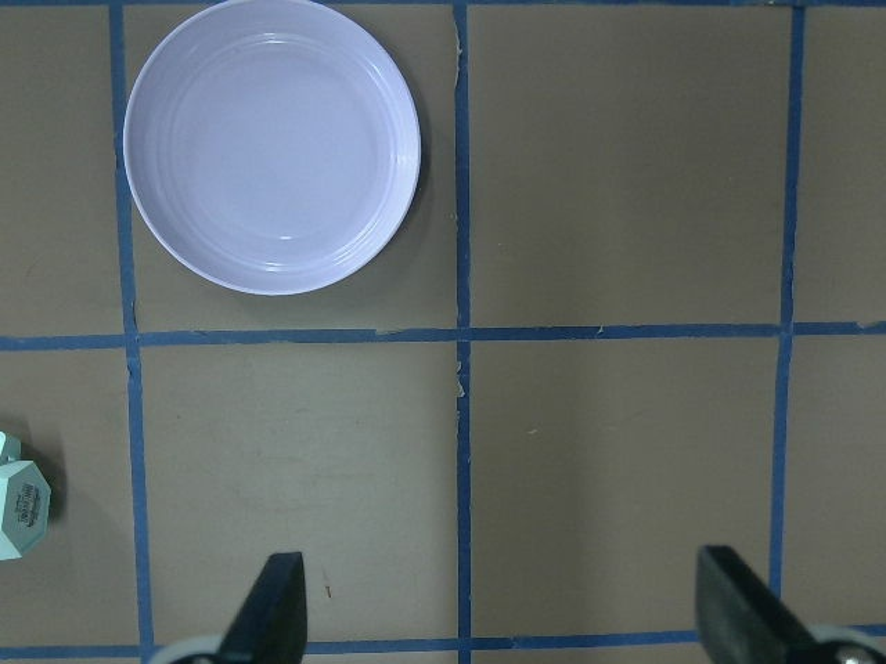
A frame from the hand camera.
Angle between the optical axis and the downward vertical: 5 degrees
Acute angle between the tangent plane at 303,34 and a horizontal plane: 21 degrees
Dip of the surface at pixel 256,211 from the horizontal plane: 3 degrees
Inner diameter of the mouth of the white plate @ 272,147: 18cm
